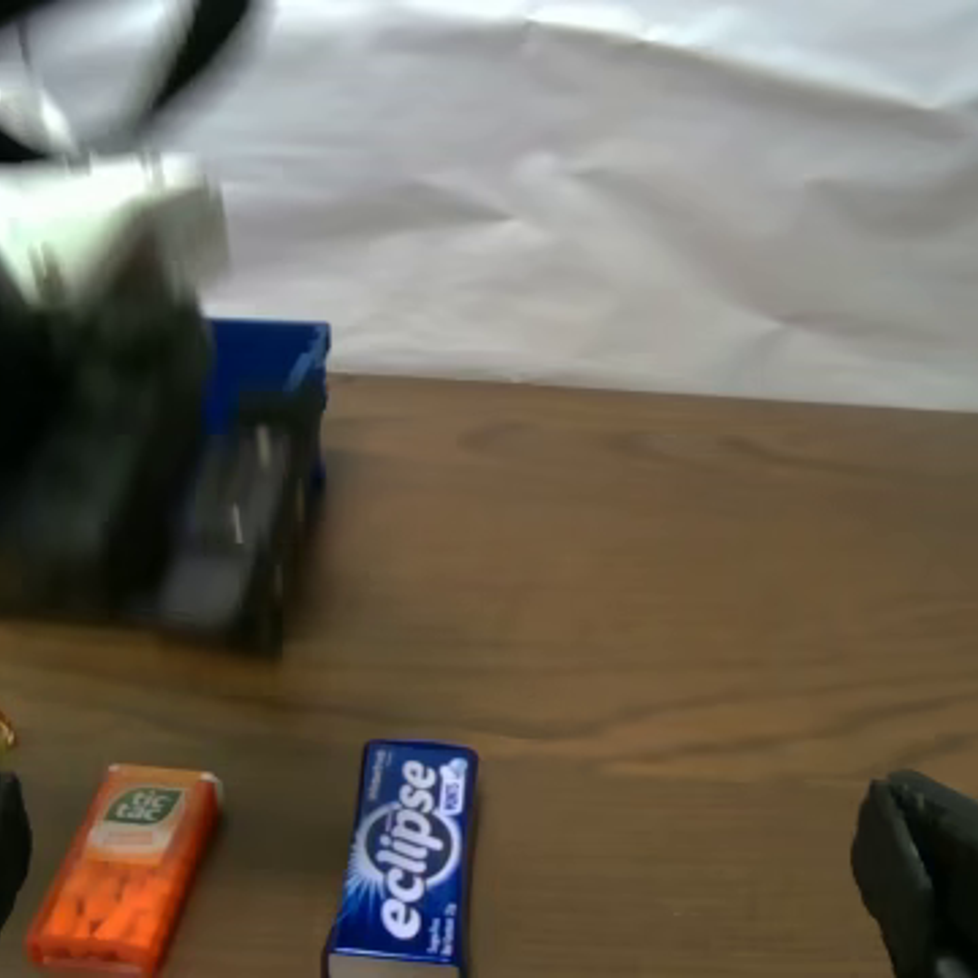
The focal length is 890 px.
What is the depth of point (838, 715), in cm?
35.5
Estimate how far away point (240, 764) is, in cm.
31.8
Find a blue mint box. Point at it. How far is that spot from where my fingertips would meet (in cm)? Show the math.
Where the fingertips would meet: pixel (454, 771), depth: about 9.9 cm
Blue mint box: pixel (397, 935), depth: about 24.2 cm
Forward = object depth - fingertip depth = 24.2 - 9.9 = 14.3 cm
Right of the fingertips: about -1.5 cm
Down from the fingertips: about 8.9 cm
Distance = sqrt(forward^2 + right^2 + down^2) = sqrt(14.3^2 + (-1.5)^2 + 8.9^2) = 16.9 cm
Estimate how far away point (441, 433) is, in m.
0.552
